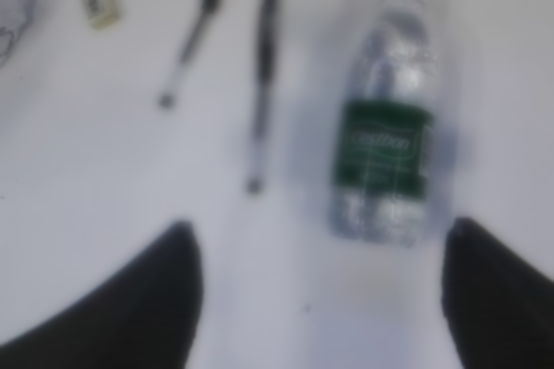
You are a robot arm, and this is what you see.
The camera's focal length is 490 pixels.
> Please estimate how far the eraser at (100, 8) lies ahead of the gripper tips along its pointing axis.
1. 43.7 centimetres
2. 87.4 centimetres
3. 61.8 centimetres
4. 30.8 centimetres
4. 30.8 centimetres
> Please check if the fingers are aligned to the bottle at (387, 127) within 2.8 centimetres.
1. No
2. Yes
1. No
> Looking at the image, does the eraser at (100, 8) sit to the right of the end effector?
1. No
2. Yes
1. No
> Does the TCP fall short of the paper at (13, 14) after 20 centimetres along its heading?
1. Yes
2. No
1. Yes
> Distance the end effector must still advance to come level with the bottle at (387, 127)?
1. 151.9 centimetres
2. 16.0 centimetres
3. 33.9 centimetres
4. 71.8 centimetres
2. 16.0 centimetres
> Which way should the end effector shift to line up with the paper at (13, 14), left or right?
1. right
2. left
2. left
